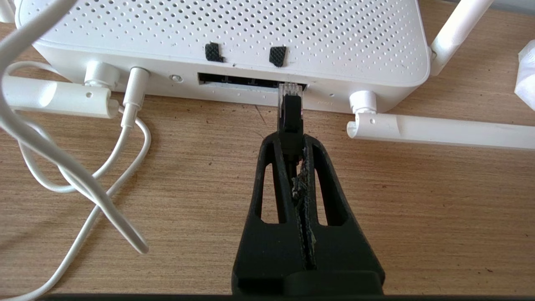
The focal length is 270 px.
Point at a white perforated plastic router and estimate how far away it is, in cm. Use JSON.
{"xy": [353, 40], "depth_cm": 15.4}
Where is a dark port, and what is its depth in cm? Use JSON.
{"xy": [207, 77], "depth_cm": 15.3}
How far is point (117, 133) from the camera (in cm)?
15.4
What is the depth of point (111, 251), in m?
0.14
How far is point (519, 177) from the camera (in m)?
0.18
